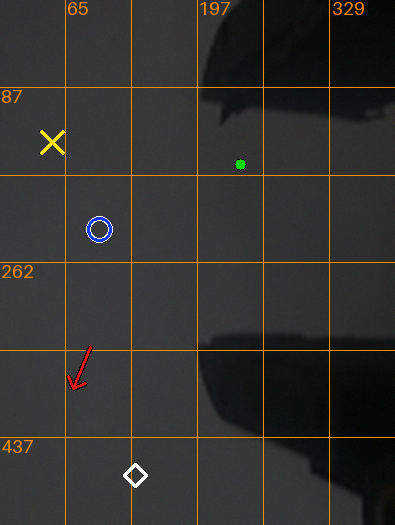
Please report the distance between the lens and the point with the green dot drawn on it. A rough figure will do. 0.20 m
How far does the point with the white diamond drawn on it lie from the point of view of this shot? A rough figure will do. 0.23 m
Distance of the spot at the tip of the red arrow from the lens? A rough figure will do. 0.24 m
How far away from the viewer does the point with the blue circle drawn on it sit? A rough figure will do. 0.23 m
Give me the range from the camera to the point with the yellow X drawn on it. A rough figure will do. 0.24 m
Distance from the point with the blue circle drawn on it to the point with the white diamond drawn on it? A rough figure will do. 0.07 m
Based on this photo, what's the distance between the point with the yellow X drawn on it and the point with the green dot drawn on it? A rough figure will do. 0.07 m
